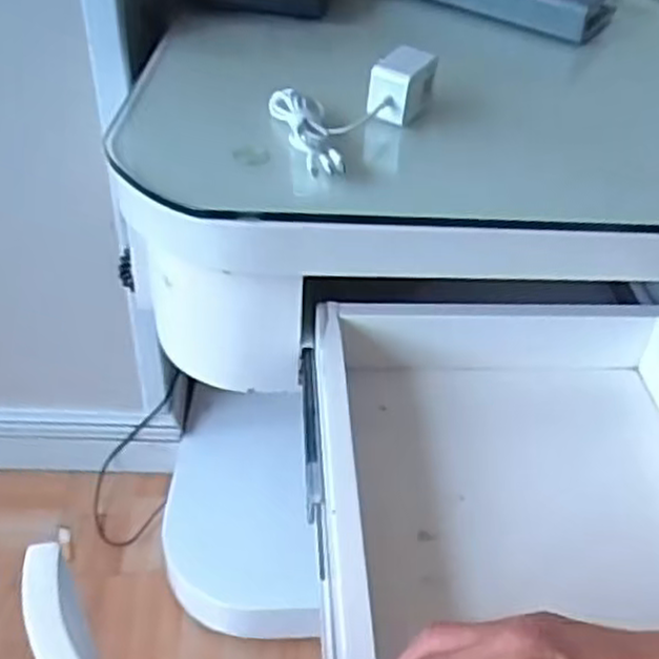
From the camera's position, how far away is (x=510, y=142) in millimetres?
686

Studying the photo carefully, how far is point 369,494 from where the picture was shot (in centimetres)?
54.6

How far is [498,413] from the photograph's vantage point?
616mm

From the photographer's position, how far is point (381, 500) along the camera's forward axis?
0.545 metres

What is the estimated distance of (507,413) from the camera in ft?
2.022

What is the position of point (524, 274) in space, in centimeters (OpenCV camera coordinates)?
(14.0, -3.9, 56.3)

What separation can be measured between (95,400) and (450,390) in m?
0.543

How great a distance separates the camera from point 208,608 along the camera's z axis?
2.810ft

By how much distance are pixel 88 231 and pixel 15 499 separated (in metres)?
0.373

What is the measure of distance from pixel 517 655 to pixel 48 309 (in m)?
0.783

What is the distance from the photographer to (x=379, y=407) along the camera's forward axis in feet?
1.995

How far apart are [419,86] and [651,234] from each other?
0.216m

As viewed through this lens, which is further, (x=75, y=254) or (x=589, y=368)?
(x=75, y=254)

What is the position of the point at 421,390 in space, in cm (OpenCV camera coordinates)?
(7.5, 4.9, 63.4)

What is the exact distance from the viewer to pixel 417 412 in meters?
0.609

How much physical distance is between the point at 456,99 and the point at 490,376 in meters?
0.238

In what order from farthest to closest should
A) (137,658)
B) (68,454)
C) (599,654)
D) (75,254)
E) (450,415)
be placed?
1. (68,454)
2. (75,254)
3. (137,658)
4. (450,415)
5. (599,654)

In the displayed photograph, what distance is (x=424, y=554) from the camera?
0.519 m

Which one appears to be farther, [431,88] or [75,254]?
[75,254]

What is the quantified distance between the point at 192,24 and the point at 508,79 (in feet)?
0.971

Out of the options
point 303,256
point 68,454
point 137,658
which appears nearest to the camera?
point 303,256

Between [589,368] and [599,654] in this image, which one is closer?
[599,654]

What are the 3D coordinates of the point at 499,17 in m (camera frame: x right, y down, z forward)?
(0.170, -0.310, 0.793)
